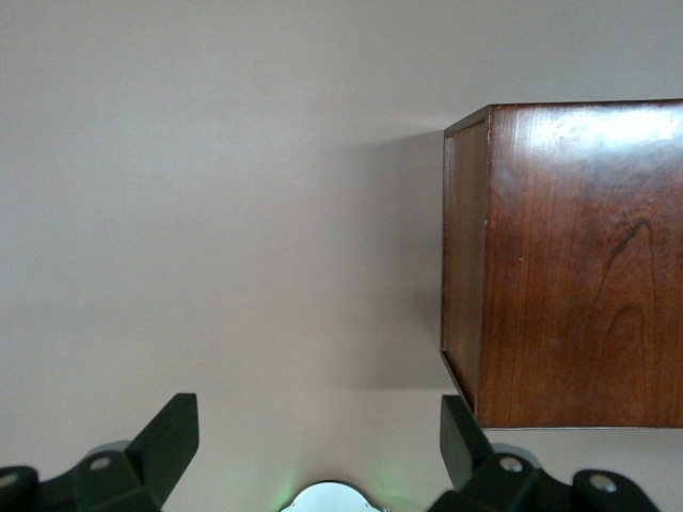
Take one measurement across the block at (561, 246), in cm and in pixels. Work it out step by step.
True size: about 33.7 cm
Edge pixels: (561, 104), (561, 426)
Size in pixels = 426 - 104 = 322 px
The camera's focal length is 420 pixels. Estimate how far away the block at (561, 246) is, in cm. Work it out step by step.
Depth = focal length * true size / size in pixels = 420 * 33.7 / 322 = 44.0 cm
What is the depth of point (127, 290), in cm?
66.1
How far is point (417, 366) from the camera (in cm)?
66.7
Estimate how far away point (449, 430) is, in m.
0.143
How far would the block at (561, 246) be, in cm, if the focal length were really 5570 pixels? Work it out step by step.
Depth = focal length * true size / size in pixels = 5570 * 33.7 / 322 = 582.9 cm
